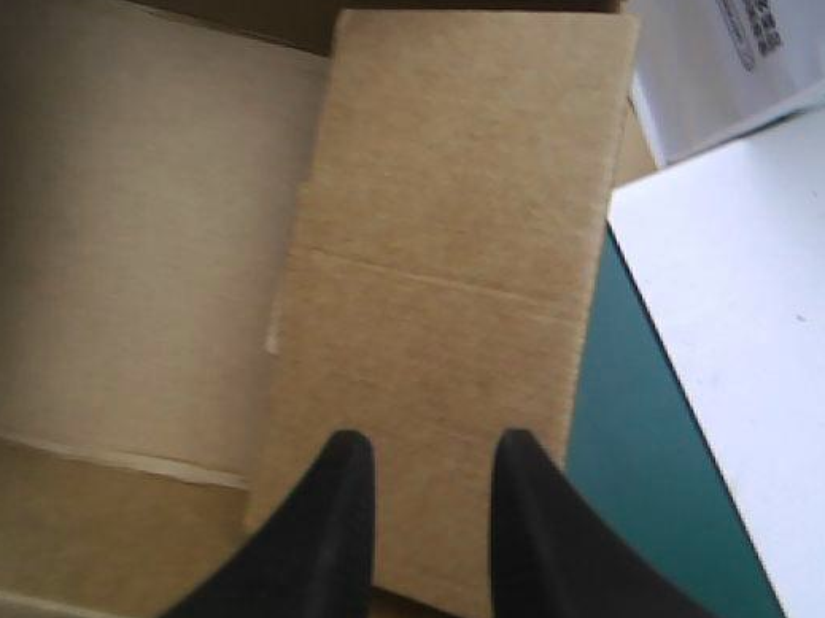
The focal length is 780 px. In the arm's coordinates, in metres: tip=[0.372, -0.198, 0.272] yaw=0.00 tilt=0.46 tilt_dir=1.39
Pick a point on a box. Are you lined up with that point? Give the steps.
Box: pixel (145, 78)
Spot straight below the gripper: (379, 402)
Error right in the picture ≈ -0.096 m
Error up in the picture ≈ 0.128 m
Picture right, in the arm's axes = (cos(yaw), sin(yaw)) = (cos(0.00), sin(0.00)) = (1.000, 0.000)
Picture up, in the arm's axes = (-sin(yaw), cos(yaw)) = (0.000, 1.000)
Move = error right · picture right + error up · picture up = -0.096 · (1.000, 0.000) + 0.128 · (0.000, 1.000) = (-0.096, 0.128) m
Target = tip + move = (0.372, -0.198) + (-0.096, 0.128) = (0.276, -0.070) m
Length of the move = √((-0.096)² + 0.128²) = 0.160 m
Lined up (within 0.02 m)? 0.160 ≥ 0.02, so no
